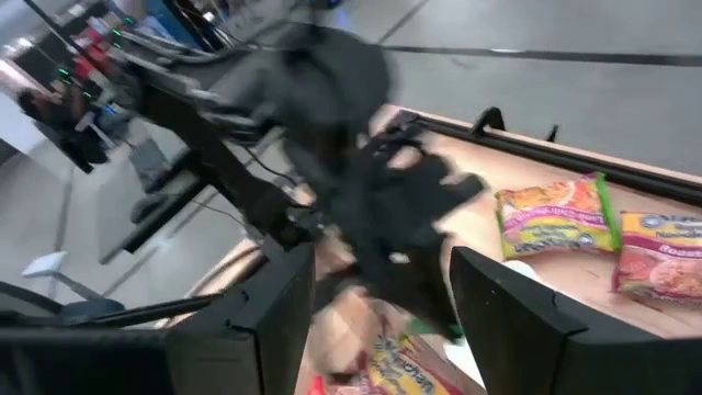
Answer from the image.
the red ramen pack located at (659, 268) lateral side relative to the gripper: right
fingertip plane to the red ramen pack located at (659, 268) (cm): 23
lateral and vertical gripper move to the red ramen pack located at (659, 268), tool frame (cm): right: 32, then down: 14
